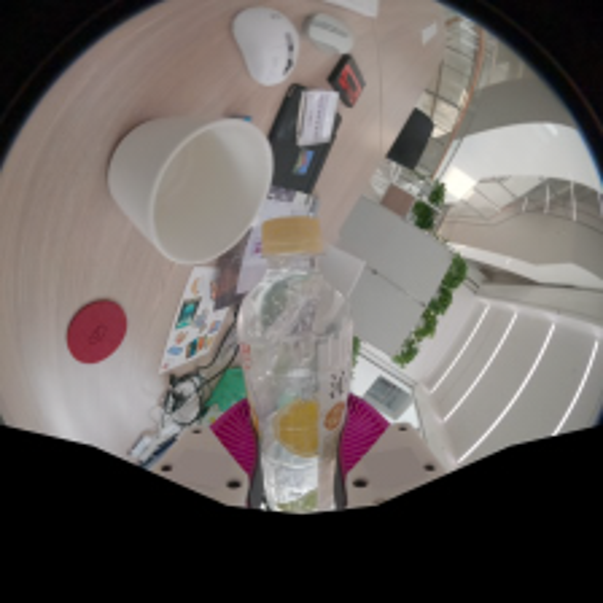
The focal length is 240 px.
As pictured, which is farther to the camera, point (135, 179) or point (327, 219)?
point (327, 219)

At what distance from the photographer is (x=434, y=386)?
22.420 feet

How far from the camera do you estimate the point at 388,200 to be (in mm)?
2755

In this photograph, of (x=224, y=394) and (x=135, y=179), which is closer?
(x=135, y=179)

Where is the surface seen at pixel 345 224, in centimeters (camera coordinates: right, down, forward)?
(55.5, -94.2, 281.0)

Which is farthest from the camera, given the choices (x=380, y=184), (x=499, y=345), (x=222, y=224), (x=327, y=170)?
(x=499, y=345)

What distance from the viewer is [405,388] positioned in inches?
270.37

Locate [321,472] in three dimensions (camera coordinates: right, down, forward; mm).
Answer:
(11, 97, 106)

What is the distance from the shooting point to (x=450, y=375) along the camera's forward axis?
6.394m

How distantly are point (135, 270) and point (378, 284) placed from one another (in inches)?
111.13

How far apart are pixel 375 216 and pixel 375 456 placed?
297.8cm

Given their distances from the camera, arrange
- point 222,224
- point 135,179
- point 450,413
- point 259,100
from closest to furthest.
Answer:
point 135,179
point 222,224
point 259,100
point 450,413

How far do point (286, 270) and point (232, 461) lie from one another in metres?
0.088

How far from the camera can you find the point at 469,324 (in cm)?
633.1

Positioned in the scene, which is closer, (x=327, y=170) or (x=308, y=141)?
(x=308, y=141)

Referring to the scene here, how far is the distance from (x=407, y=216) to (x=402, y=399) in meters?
6.113

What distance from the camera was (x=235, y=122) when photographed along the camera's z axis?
0.090 metres

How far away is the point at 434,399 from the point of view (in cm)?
648.1

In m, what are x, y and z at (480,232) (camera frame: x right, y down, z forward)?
(4.730, -1.779, 4.665)

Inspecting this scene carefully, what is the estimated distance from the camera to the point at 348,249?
111.72 inches

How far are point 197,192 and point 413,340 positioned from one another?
320.2cm

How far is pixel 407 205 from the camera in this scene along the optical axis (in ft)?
8.825

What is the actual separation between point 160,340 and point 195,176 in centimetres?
25.1
